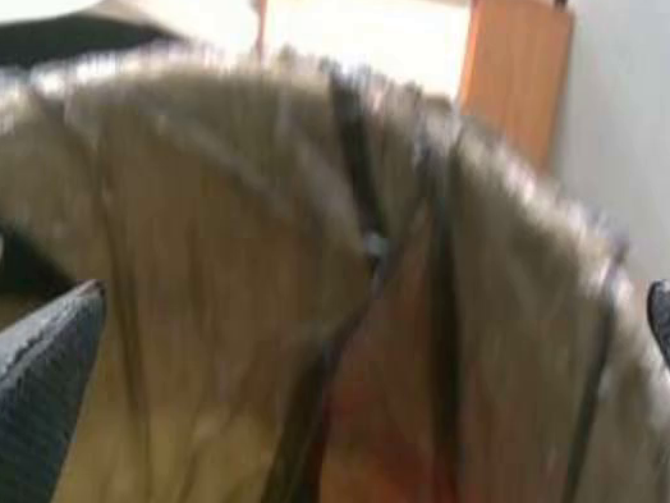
Depth estimate for the surface at (60, 233), please. Reply in plain English. The surface at (60, 233) sits about 192 mm away.
What distance is there between the surface at (466, 67) and the surface at (102, 18)? Reply in plain English. About 458 mm, straight-line.
Can you tell how far the surface at (551, 97) is from the camera? Reply in plain English. Close to 978 mm.
